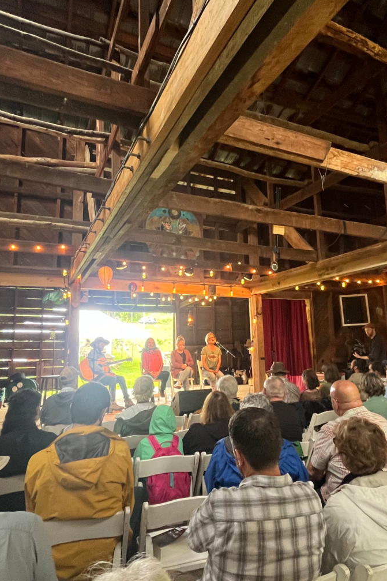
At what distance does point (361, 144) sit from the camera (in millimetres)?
4032

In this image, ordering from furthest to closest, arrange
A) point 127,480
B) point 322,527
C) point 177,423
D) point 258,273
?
point 258,273 > point 177,423 > point 127,480 > point 322,527

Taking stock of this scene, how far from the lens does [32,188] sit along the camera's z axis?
763 centimetres

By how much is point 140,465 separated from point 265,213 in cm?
383

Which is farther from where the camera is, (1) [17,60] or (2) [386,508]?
(1) [17,60]

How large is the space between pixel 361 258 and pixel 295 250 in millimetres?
1266

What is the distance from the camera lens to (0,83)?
1.90m

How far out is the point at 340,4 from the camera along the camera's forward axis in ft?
3.98

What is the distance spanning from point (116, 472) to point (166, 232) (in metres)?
4.57

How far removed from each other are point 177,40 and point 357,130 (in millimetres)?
4445

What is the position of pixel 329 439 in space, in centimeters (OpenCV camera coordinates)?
(85, 94, 212)

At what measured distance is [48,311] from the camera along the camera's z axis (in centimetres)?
941

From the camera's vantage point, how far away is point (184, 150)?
2.03m

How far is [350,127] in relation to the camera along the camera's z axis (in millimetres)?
7361

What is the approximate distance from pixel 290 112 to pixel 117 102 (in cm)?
593

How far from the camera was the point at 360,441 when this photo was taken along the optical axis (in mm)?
1562

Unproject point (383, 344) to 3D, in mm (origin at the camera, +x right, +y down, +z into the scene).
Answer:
(5518, 1577, 9886)

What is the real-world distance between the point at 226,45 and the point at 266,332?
1063 cm

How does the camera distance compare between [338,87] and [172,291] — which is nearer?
[338,87]

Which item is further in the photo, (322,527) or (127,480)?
(127,480)

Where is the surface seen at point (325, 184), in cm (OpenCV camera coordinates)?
(256, -206, 651)

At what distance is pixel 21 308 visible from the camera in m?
9.12

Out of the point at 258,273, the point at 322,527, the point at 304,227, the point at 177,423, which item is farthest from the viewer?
the point at 258,273
